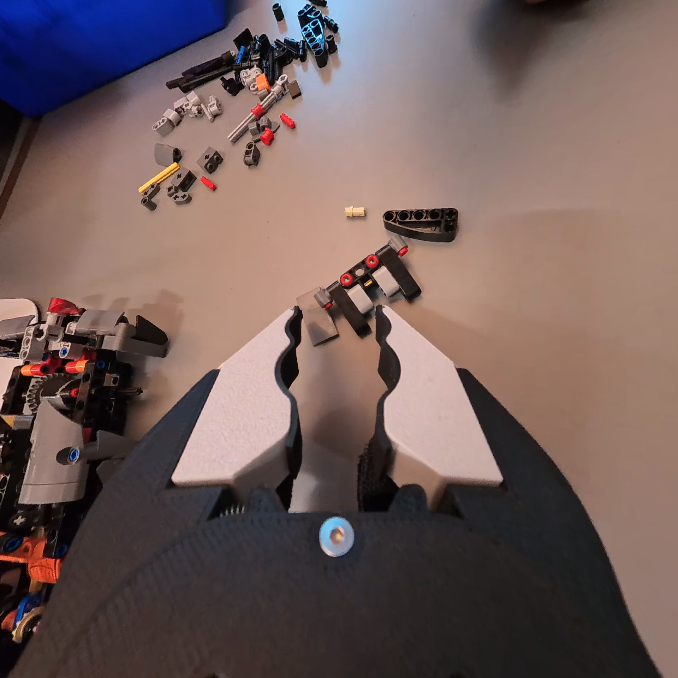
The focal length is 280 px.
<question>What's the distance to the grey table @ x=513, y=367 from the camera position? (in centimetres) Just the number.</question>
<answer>13.0</answer>
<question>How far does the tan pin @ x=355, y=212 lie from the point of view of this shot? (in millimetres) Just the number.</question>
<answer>169</answer>
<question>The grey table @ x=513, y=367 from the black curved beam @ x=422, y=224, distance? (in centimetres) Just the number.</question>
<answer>8.7</answer>
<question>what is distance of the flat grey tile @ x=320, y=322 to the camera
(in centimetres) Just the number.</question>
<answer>16.1</answer>
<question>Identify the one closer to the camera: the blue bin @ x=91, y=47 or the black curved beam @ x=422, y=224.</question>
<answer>black curved beam</answer>
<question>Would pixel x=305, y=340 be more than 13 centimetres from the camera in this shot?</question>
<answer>Yes.</answer>
